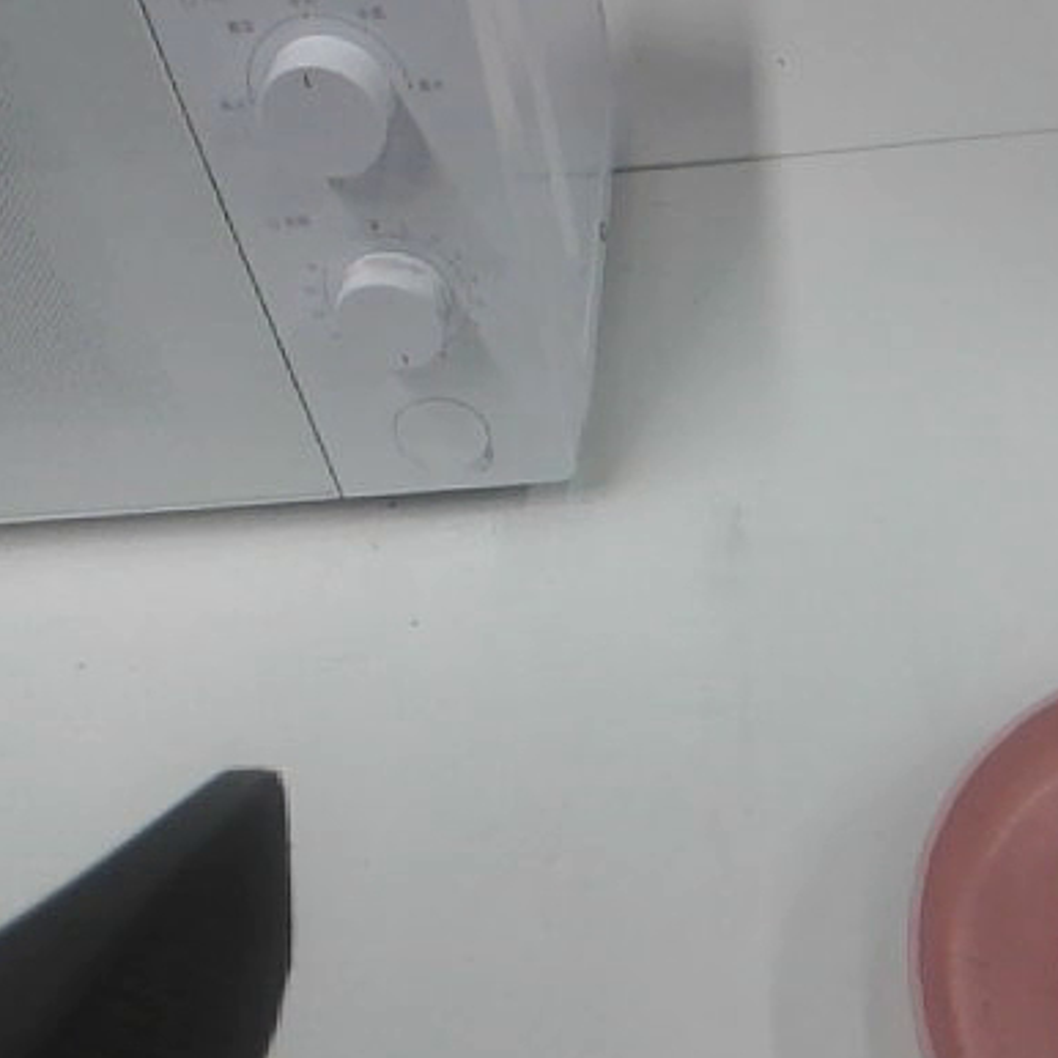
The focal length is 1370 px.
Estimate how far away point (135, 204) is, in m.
0.426
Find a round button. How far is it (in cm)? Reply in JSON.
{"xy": [324, 89], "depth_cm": 38.2}
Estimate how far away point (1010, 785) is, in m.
0.409
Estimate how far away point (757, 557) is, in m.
0.499
